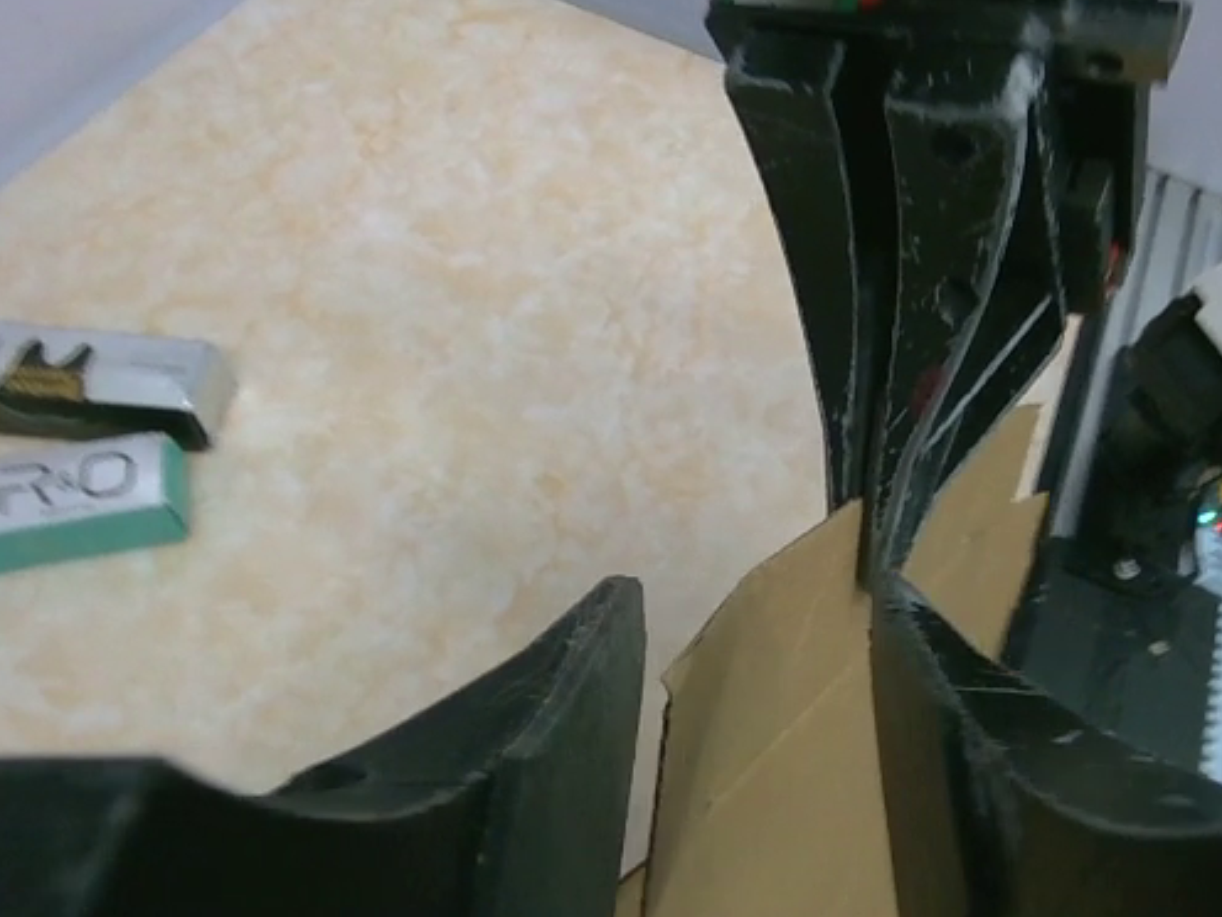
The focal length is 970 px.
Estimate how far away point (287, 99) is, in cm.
71.1
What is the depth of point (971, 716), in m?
0.091
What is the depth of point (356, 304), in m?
0.625
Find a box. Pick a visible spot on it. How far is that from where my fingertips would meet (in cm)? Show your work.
Where the fingertips would meet: pixel (752, 599), depth ≈ 14.9 cm
Box: pixel (102, 496), depth ≈ 48.8 cm
Forward = object depth − fingertip depth = 48.8 − 14.9 = 33.9 cm
Right of the fingertips ≈ -33.1 cm
Down from the fingertips ≈ -0.8 cm
Distance = √(forward² + right² + down²) = √(33.9² + (-33.1)² + (-0.8)²) = 47.4 cm
